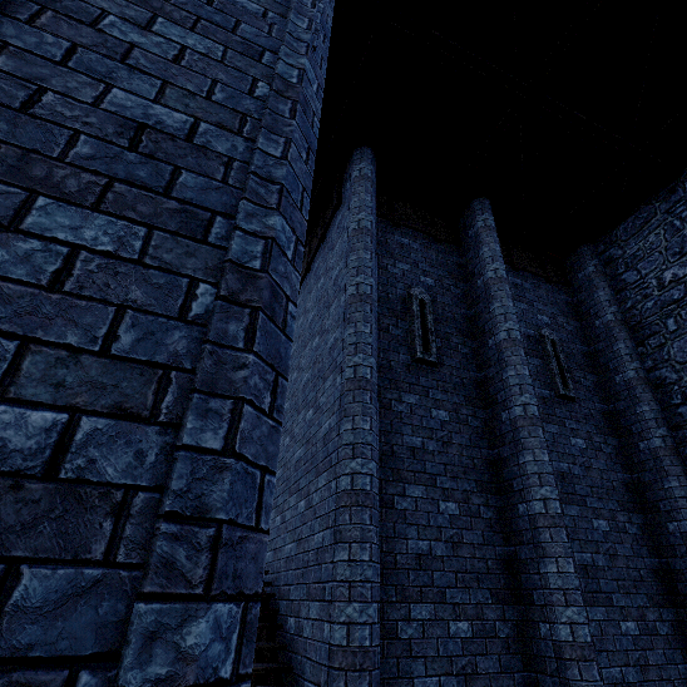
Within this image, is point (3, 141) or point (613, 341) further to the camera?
point (613, 341)

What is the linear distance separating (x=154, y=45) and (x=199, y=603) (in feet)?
8.25

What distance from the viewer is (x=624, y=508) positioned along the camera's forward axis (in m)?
7.22

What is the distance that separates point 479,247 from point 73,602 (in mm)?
8945

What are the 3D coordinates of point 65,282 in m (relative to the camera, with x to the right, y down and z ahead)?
(-0.89, -0.19, 1.33)

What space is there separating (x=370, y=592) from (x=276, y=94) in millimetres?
4456

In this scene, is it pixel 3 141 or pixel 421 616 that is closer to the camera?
pixel 3 141

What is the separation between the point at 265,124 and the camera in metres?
2.13

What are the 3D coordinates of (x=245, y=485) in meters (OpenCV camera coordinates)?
(-0.31, 0.45, 1.25)

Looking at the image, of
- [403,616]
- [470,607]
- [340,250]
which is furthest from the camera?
[340,250]

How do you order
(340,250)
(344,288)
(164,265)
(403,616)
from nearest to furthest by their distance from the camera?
1. (164,265)
2. (403,616)
3. (344,288)
4. (340,250)

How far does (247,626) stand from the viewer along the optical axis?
114 cm

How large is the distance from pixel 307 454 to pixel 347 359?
1.83 metres

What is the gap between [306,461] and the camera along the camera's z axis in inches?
252

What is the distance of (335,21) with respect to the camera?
6.80 m

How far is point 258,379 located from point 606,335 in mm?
9912

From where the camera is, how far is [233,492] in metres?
1.20

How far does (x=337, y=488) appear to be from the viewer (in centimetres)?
487

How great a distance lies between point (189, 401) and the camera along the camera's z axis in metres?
1.27

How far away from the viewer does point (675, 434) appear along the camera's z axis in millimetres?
7487

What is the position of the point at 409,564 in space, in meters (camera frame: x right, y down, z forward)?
(0.88, 2.97, 5.26)

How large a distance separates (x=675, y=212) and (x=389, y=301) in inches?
266

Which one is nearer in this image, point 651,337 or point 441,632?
point 441,632
